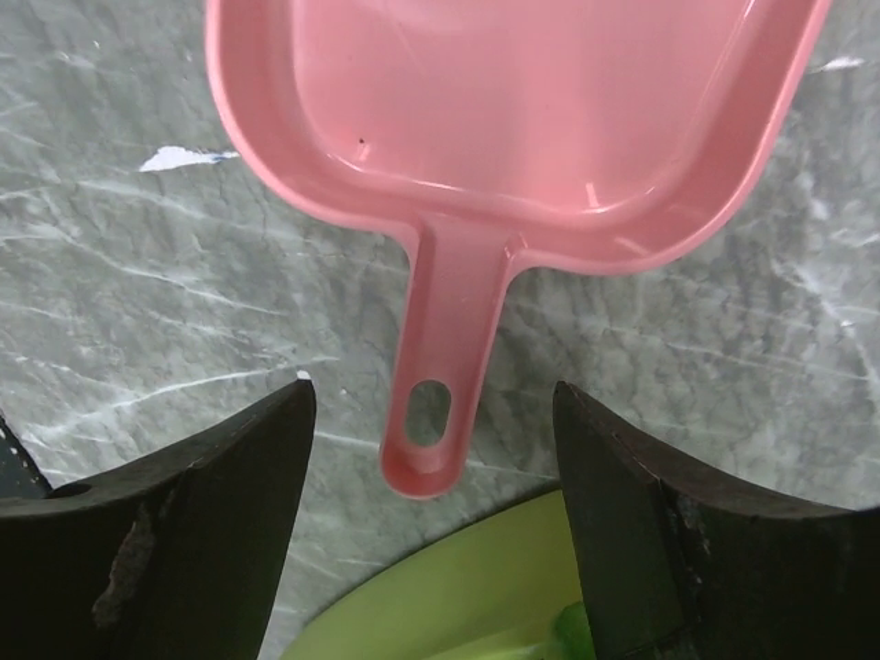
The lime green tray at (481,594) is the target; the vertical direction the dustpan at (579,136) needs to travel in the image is down.
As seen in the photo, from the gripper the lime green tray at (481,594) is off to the right.
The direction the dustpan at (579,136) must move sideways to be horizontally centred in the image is left.
